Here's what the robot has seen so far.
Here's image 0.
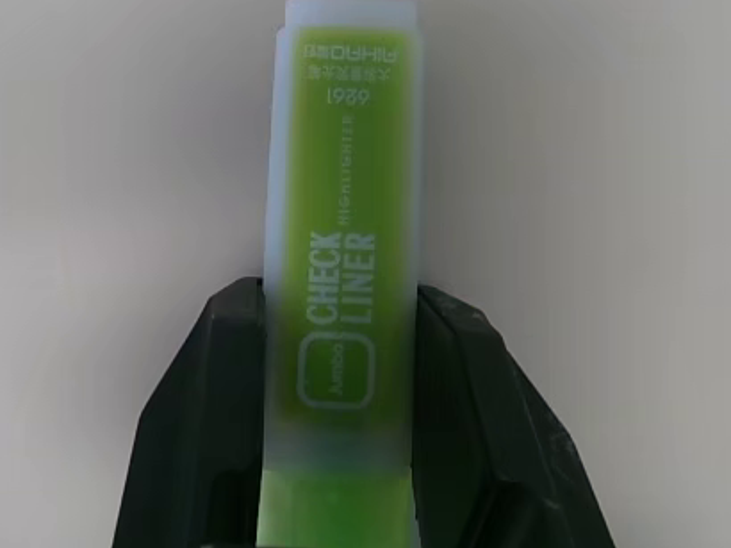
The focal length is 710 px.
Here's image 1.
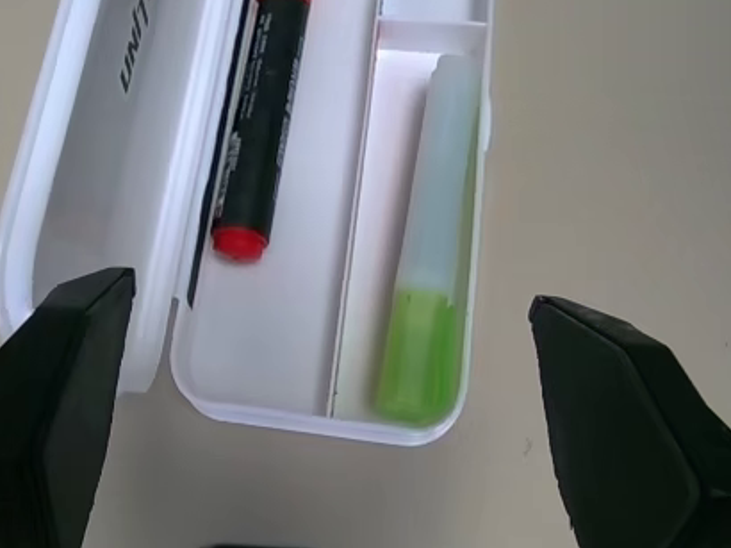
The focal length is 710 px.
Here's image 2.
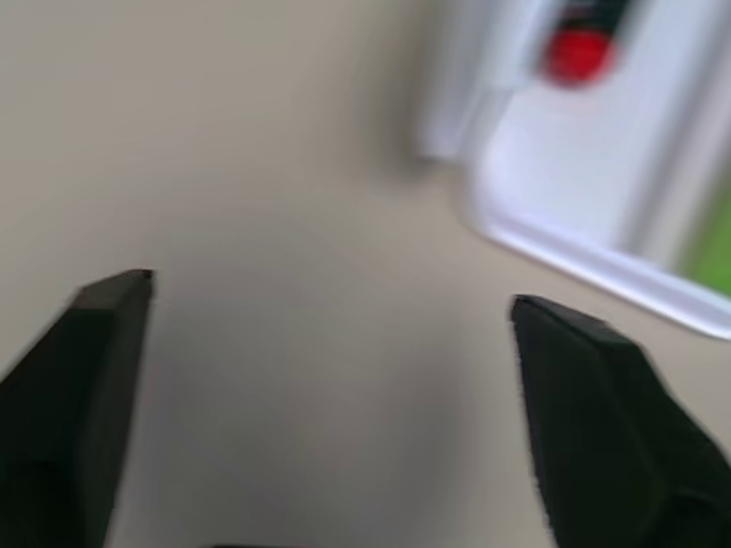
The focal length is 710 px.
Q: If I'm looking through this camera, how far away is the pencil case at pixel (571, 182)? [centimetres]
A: Looks like 19.2 centimetres.
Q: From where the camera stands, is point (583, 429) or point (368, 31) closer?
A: It looks like point (583, 429) is nearer.
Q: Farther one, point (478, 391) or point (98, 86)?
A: Point (98, 86) is further.
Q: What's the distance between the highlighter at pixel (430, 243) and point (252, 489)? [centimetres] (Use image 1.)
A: Roughly 8.9 centimetres in a straight line.
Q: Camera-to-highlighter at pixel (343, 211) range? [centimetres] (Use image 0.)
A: The highlighter at pixel (343, 211) sits about 10.6 centimetres away.
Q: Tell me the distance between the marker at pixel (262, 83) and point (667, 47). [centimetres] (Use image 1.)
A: 13.7 centimetres or so.
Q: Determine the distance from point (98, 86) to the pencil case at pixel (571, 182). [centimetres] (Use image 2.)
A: It's about 13.8 centimetres.
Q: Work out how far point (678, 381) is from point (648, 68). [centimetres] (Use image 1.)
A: My estimate is 18.3 centimetres.
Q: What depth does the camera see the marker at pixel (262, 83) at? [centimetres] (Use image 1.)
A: 23.0 centimetres, roughly.
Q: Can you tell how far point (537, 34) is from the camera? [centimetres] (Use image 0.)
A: 12.4 centimetres, roughly.
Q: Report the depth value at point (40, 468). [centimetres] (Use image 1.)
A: It's 7.5 centimetres away.
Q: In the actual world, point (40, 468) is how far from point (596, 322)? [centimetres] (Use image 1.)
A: My estimate is 7.8 centimetres.
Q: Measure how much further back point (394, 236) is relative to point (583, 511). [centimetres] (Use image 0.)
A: Point (394, 236) is farther by 2.7 centimetres.
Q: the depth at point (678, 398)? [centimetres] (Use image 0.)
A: Maybe 11.9 centimetres.
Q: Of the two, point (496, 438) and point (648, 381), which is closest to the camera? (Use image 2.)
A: Point (648, 381), I think.
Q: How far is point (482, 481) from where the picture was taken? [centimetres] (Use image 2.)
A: It's about 17.2 centimetres away.
